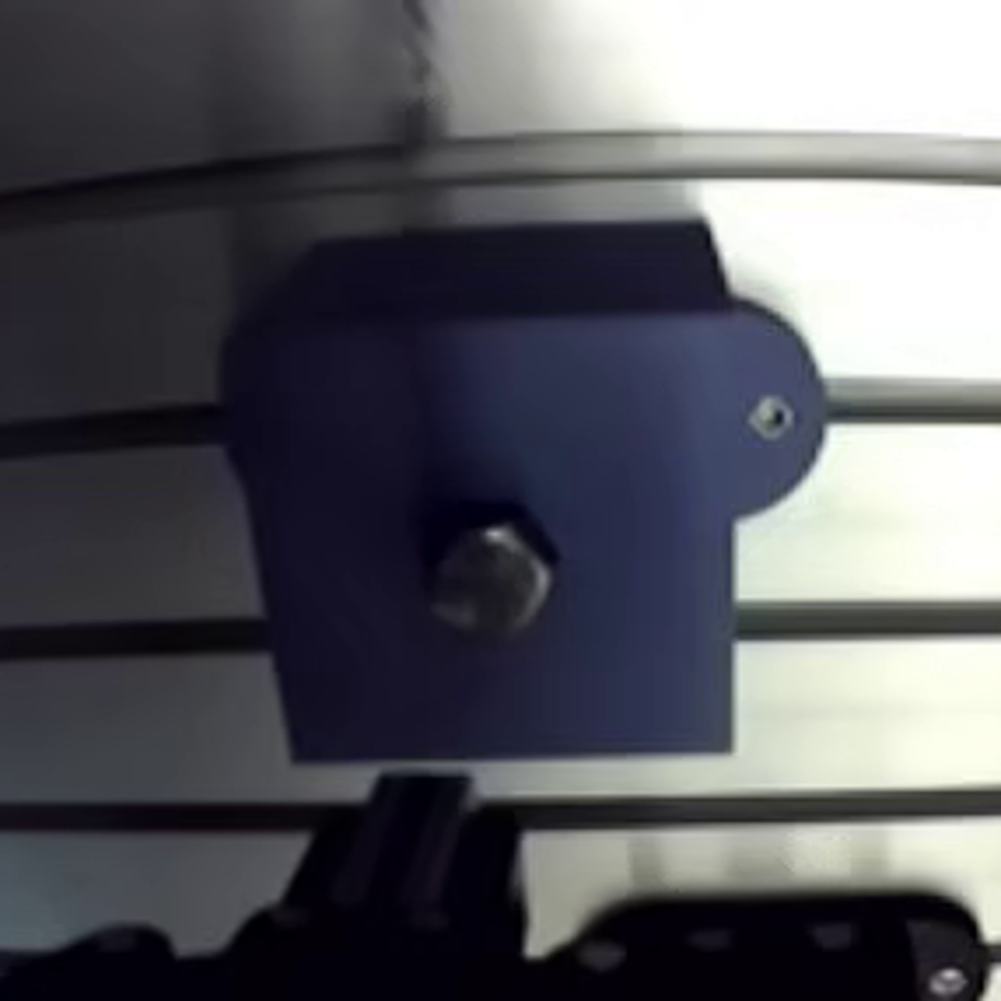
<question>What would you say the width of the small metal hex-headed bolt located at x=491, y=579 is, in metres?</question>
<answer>Looks like 0.017 m.</answer>
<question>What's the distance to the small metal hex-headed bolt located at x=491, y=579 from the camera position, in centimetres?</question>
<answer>Maybe 19.3 cm.</answer>
